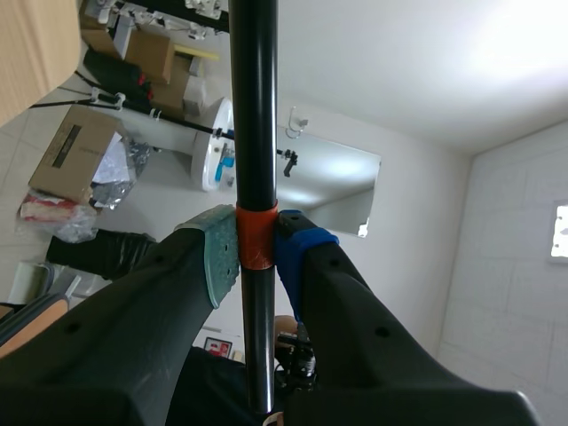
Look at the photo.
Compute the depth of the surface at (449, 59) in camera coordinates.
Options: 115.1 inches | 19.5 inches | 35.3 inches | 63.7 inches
63.7 inches

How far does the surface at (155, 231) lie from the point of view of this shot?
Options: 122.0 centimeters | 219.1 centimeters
219.1 centimeters

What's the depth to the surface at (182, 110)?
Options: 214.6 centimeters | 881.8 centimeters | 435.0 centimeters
214.6 centimeters

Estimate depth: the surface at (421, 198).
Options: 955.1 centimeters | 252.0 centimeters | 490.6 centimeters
252.0 centimeters

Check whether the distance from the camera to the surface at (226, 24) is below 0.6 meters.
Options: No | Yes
No

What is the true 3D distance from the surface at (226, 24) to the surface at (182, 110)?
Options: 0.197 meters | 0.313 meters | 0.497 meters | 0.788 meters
0.788 meters

